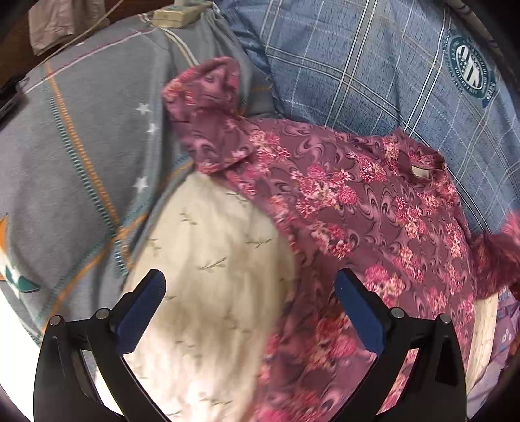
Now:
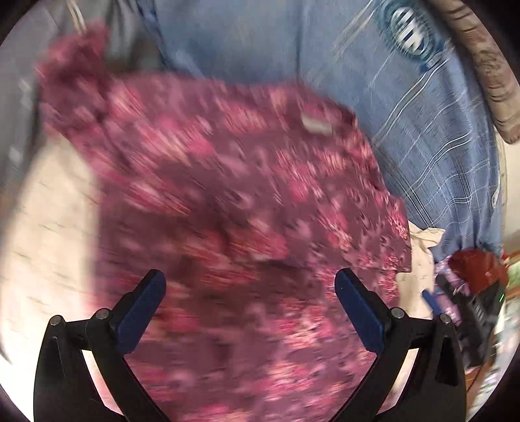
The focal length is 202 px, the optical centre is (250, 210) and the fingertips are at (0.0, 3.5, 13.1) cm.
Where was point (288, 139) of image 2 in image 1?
[402, 186]
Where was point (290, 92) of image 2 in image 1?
[399, 143]
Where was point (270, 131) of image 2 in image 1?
[389, 180]
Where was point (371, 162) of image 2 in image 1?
[455, 199]
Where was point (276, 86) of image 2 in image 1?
[388, 139]
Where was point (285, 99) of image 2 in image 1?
[396, 150]
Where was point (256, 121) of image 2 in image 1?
[379, 171]
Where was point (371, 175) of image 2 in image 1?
[455, 211]
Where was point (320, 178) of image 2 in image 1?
[423, 216]
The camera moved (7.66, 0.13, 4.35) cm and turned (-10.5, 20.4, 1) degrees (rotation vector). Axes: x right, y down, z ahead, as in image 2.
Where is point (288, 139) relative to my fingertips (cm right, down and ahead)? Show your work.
In image 1: (402, 186)
Lens distortion: too large to triangulate
Estimated depth ≈ 22.7 cm
Right of the camera ≈ 4.6 cm
Down from the camera ≈ -8.5 cm
Offset = (right, down, depth) - fingertips = (4.6, -8.5, 22.7) - (0.0, 3.5, 13.1) = (4.6, -12.0, 9.6) cm
Between the fingers? no
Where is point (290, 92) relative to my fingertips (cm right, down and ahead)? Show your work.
In image 1: (399, 143)
Lens distortion: too large to triangulate
Estimated depth ≈ 21.8 cm
Right of the camera ≈ 5.1 cm
Down from the camera ≈ -15.0 cm
Offset = (right, down, depth) - fingertips = (5.1, -15.0, 21.8) - (0.0, 3.5, 13.1) = (5.1, -18.5, 8.7) cm
Between the fingers? no
